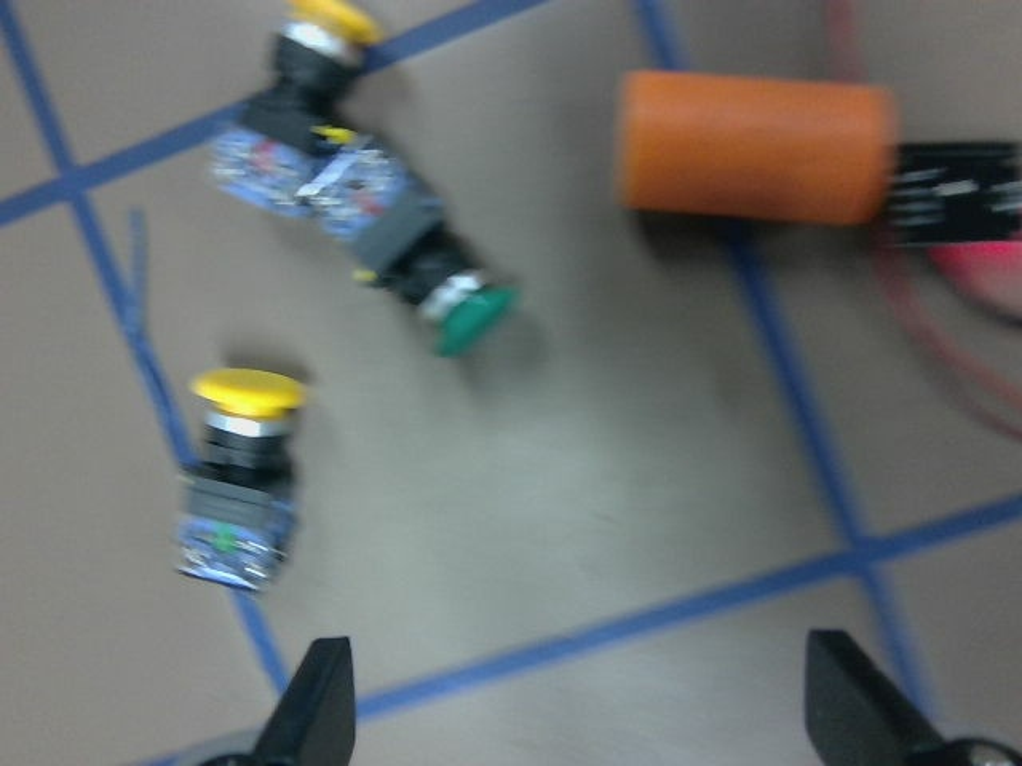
Question: Toward the plain orange cylinder in the image: is the yellow-capped button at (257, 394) moved up or down?
A) up B) down
Answer: A) up

Question: Pretend the robot grabs the yellow-capped button and brings it to the plain orange cylinder. Does the gripper carry it left or right in the frame?
A) left B) right
Answer: B) right

